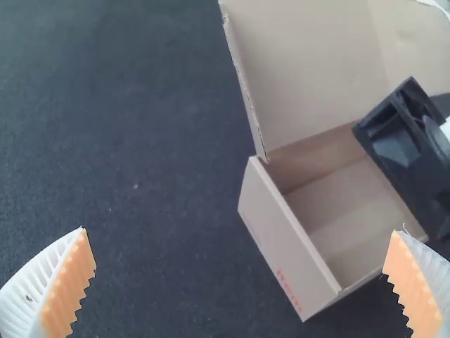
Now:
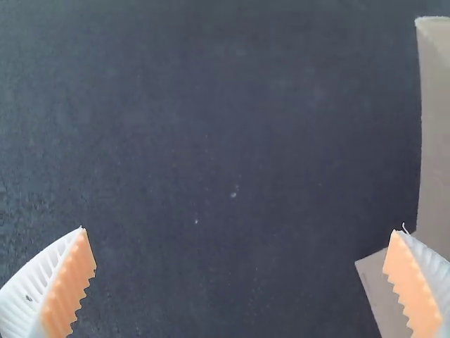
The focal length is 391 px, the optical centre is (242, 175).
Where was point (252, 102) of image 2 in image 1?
[144, 122]
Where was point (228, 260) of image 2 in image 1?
[136, 233]
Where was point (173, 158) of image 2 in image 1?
[90, 168]
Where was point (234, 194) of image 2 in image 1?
[136, 186]
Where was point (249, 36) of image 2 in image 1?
[141, 78]
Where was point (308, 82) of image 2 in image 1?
[187, 102]
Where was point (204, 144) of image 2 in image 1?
[112, 156]
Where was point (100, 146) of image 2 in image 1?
[39, 168]
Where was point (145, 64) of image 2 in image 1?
[66, 109]
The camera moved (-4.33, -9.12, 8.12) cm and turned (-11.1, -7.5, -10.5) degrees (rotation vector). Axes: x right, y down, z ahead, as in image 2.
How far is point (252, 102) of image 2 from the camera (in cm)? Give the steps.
Match in image 1: (144, 122)
Lens distortion: small
Without the rotation = (144, 122) rotated by (11.1, 7.5, 10.5) degrees = (212, 31)
Shift in y = 31 - 102 = -71 px
Pixels from centre = 31 - 175 = -144 px
Depth = (focal length * move down - pixels from centre * move ahead) / shift = (391 * (-9.12) - (-144) * 8.12) / (-71) = (-3565.92 - (-1169.28)) / (-71) = -2396.64 / (-71) = 33.8 cm
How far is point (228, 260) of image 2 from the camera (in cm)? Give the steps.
Match in image 1: (136, 233)
Lens distortion: too large to triangulate
Estimated depth ≈ 27.7 cm
